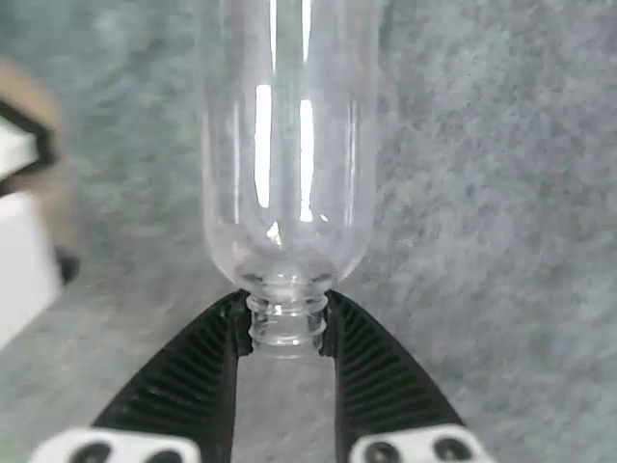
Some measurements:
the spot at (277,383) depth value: 0.20 meters
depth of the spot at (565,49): 0.14 meters
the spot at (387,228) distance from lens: 0.17 meters
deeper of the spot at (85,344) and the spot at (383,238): The spot at (85,344)
